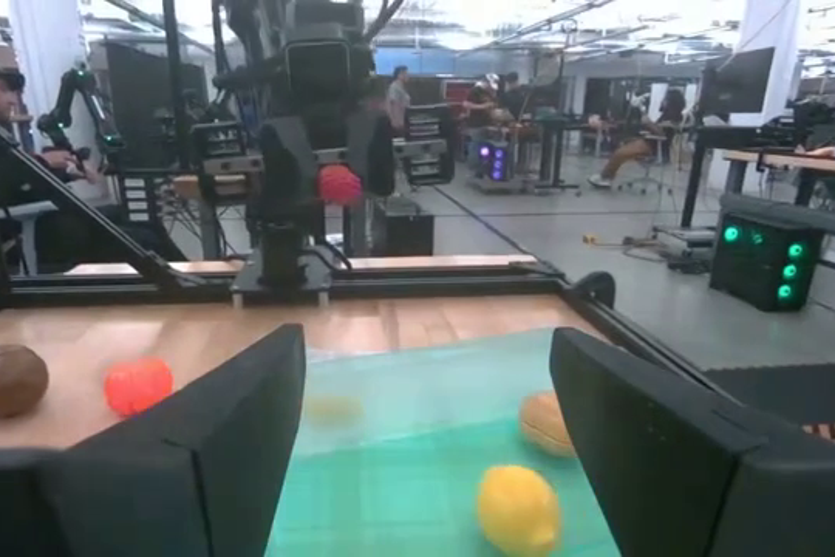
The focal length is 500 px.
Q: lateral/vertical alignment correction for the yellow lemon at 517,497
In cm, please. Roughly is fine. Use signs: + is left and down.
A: [-6, 15]
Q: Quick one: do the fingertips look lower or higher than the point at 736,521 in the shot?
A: higher
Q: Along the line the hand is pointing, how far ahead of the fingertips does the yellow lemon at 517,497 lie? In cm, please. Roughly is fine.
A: 11
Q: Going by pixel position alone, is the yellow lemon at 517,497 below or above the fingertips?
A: below
